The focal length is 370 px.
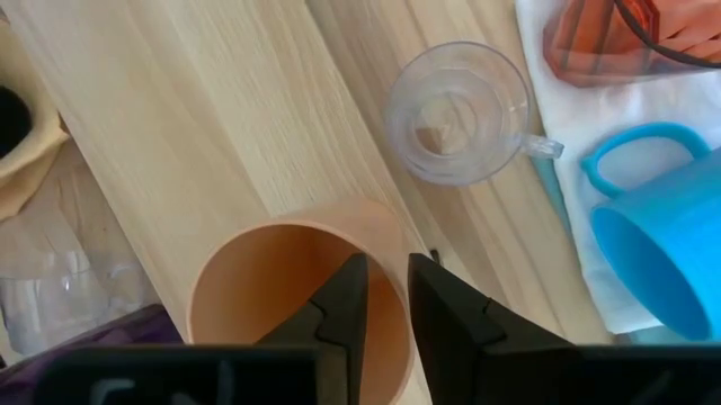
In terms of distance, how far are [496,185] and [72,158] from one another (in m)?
0.359

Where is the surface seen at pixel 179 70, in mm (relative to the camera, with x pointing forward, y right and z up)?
(245, -121, 91)

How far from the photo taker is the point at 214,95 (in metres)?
0.243

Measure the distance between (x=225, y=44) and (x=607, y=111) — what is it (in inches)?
9.97

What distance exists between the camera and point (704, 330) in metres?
0.178

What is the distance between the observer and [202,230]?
0.259 meters

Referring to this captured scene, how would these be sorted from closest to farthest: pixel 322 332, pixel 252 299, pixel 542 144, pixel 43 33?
pixel 322 332, pixel 252 299, pixel 542 144, pixel 43 33

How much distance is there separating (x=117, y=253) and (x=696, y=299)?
41.3 cm

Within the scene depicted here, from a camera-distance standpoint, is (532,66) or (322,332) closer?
(322,332)

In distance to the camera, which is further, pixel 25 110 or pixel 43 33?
pixel 25 110

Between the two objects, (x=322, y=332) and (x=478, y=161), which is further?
(x=478, y=161)

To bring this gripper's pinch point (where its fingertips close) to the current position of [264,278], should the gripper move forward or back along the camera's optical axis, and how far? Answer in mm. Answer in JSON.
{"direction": "forward", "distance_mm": 38}

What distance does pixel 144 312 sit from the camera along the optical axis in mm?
309

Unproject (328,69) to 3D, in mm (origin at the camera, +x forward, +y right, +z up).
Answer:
(228, -19, 86)

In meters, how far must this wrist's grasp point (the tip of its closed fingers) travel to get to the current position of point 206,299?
0.062

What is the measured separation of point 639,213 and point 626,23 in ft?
0.316

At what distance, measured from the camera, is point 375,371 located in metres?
0.115

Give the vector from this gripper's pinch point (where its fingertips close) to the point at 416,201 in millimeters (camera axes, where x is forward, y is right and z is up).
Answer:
(164, 33, 21)

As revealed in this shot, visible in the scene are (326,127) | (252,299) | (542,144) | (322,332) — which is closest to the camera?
(322,332)

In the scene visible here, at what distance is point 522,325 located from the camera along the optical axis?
0.064 meters

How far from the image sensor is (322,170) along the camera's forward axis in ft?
0.784

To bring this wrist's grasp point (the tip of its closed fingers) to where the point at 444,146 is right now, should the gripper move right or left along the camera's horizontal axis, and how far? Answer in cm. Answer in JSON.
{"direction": "right", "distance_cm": 5.1}

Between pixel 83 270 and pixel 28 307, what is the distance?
0.173ft

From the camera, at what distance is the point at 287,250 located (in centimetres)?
16.2

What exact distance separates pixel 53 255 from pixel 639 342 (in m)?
0.476

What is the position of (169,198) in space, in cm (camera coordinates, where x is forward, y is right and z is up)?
(26.0, -13.6, 0.5)

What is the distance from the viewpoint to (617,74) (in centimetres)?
18.0
